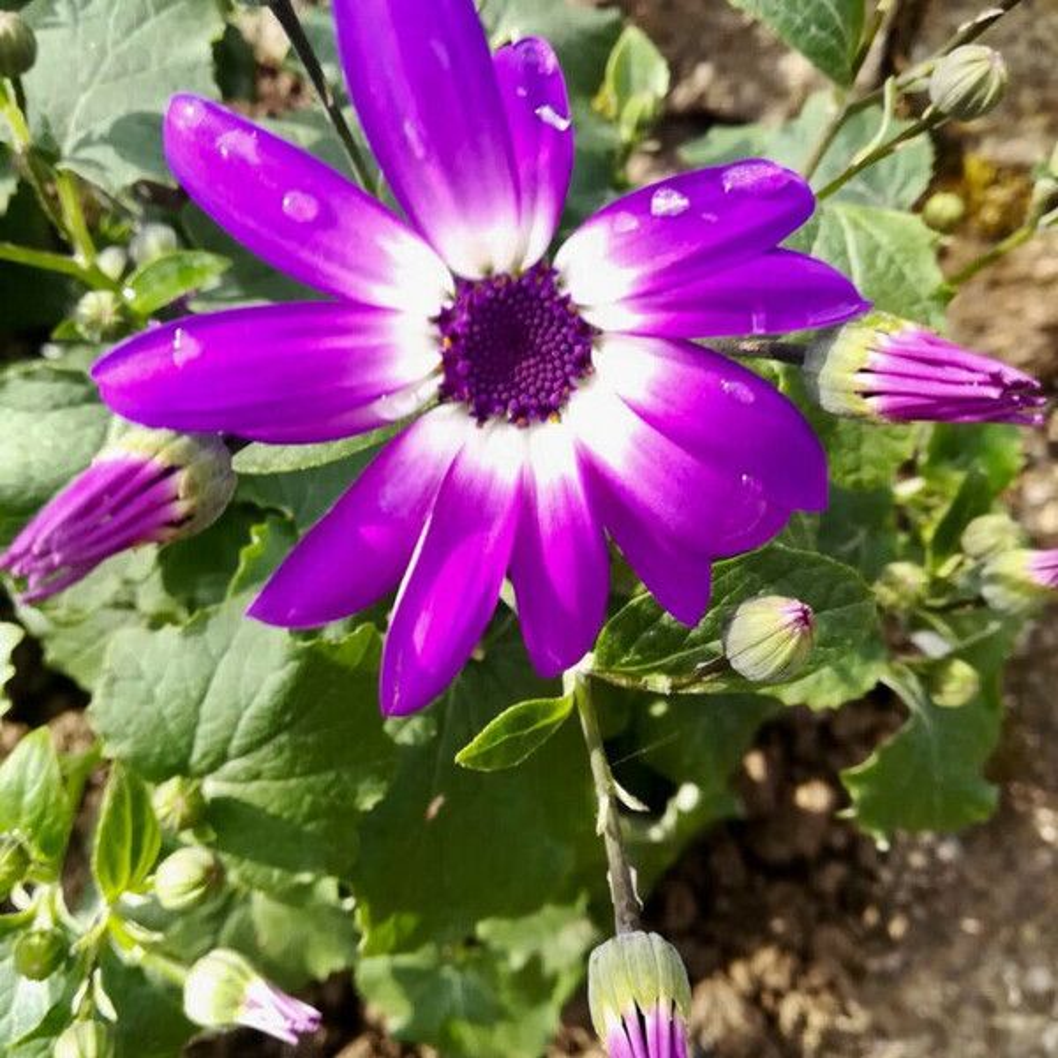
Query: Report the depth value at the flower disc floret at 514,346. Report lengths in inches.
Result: 7.1
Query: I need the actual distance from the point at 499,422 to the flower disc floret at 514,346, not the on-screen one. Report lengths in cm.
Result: 0.7
